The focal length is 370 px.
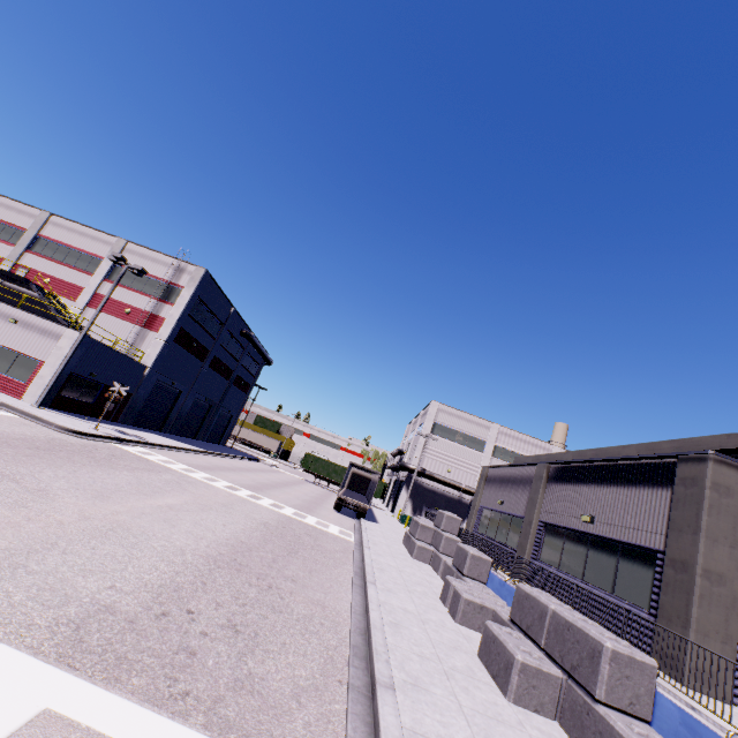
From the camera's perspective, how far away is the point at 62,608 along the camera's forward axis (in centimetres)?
534

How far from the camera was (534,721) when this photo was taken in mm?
6871

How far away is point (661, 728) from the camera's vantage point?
6.25 meters

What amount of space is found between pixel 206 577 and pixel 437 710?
532cm

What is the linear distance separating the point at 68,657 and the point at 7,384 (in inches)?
1004

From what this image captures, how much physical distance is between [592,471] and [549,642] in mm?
7147

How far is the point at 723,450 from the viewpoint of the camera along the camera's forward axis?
55.9 feet

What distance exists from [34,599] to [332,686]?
4.66m

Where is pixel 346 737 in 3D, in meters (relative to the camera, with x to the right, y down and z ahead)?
(-0.30, 4.89, 4.89)

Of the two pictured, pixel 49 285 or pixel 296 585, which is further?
pixel 49 285

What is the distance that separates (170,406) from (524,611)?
36192 millimetres

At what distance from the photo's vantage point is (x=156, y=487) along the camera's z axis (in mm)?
14617

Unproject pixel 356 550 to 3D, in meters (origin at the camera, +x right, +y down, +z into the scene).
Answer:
(-0.56, 8.42, 17.11)

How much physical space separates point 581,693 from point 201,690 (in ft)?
22.1

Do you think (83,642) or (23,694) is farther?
(83,642)

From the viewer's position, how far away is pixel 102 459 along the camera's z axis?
15.8 metres

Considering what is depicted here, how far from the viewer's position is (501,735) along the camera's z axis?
5965mm

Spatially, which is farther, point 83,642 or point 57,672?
point 83,642

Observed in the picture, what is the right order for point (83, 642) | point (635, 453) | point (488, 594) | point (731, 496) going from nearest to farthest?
1. point (83, 642)
2. point (731, 496)
3. point (488, 594)
4. point (635, 453)

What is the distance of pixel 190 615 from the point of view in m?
6.46

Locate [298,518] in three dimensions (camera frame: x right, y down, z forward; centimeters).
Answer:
(-383, 807, 1995)

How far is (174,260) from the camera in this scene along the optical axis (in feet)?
111

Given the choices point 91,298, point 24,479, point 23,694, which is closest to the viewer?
point 23,694
